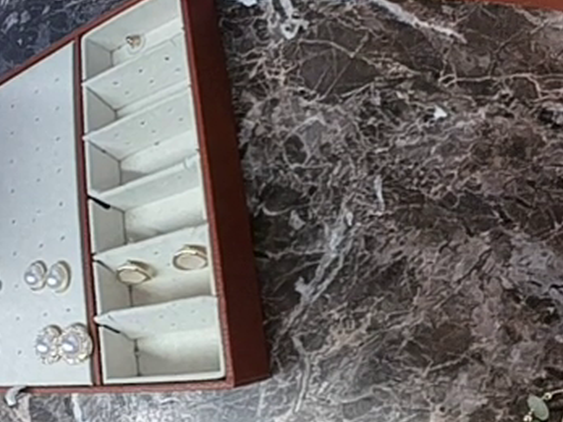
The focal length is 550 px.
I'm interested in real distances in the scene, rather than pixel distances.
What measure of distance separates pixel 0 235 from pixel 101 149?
2.61 inches

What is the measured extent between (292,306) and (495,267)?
0.224 ft

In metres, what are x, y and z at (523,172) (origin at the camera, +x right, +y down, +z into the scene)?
(0.074, -0.011, 0.159)

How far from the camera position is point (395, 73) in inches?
7.13

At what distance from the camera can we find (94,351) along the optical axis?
0.192 m

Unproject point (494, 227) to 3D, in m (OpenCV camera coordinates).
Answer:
(0.065, 0.006, 0.161)

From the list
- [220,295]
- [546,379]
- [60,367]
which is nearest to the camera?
[546,379]

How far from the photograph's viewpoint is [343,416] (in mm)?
172

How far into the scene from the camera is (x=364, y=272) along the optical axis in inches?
6.97

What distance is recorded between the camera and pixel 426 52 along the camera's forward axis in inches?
6.97

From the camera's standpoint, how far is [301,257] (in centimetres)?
18.7

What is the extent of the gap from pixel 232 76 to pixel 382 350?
0.380 feet

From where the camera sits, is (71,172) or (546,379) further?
(71,172)

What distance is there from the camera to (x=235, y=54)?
0.211m

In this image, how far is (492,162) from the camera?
0.163m

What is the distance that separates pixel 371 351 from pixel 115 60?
16.2 centimetres

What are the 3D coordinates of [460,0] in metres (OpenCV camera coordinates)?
(0.063, -0.069, 0.173)

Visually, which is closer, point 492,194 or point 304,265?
point 492,194

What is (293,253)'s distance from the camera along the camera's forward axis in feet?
0.620

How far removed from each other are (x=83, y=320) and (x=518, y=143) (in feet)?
0.535

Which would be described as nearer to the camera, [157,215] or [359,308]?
[359,308]

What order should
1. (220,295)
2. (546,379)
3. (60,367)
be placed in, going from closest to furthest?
(546,379)
(220,295)
(60,367)
